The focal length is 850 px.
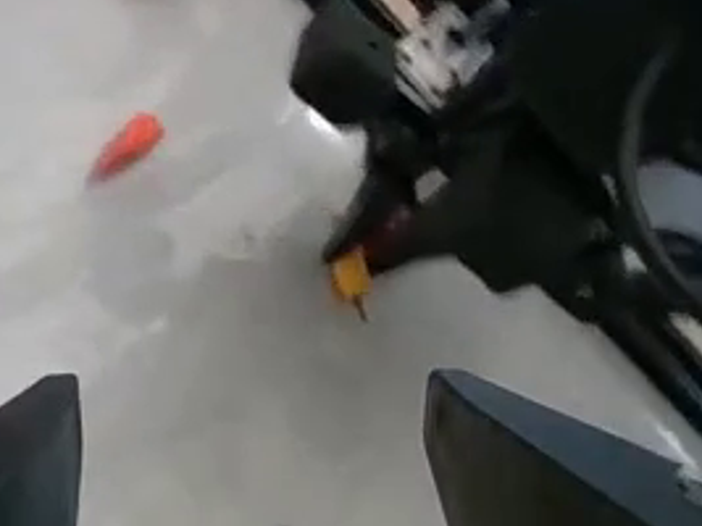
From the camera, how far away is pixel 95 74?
0.389 m

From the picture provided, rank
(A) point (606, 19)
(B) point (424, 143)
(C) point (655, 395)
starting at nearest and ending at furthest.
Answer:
(A) point (606, 19) < (B) point (424, 143) < (C) point (655, 395)

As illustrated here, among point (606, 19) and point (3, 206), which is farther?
point (3, 206)

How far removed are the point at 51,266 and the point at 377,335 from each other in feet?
0.598

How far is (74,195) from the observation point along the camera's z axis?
33.4cm

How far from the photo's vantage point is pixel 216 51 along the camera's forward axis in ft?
1.580

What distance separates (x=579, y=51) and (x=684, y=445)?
0.424 m

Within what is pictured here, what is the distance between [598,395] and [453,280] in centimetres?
12.8

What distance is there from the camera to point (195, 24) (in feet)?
1.576

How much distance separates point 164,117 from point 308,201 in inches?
3.67

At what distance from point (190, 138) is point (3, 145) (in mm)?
111

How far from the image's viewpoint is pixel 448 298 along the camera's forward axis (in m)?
0.507

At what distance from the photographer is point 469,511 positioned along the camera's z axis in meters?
0.097

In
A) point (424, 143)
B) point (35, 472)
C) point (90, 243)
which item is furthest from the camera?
point (424, 143)

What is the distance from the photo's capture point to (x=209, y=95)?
0.448 metres

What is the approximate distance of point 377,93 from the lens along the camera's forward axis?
1.179 ft

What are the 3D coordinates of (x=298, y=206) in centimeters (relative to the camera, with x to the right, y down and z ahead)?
(-2.9, -2.9, 44.9)

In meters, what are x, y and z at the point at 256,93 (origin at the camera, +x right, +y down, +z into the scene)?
(-0.055, -0.097, 0.486)

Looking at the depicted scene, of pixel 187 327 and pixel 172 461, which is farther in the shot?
pixel 187 327

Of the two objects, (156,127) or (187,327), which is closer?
(187,327)

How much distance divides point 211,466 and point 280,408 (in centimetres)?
5.1

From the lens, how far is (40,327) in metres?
0.286

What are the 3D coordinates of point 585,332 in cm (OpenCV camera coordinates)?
(15.2, 4.7, 61.7)
